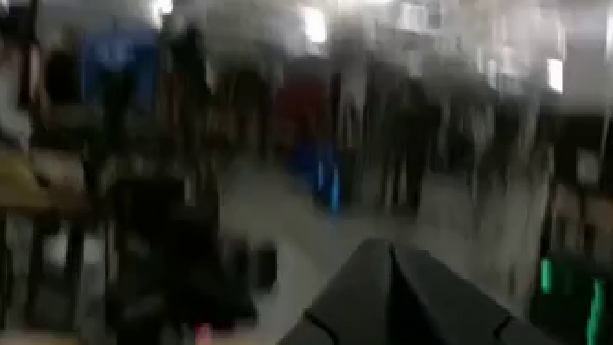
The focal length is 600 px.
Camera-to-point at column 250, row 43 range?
503 cm
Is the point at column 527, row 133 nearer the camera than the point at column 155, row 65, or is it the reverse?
the point at column 155, row 65
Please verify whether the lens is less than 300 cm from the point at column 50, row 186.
yes
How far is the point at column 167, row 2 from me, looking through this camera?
468 cm
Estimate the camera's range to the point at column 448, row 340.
7 cm
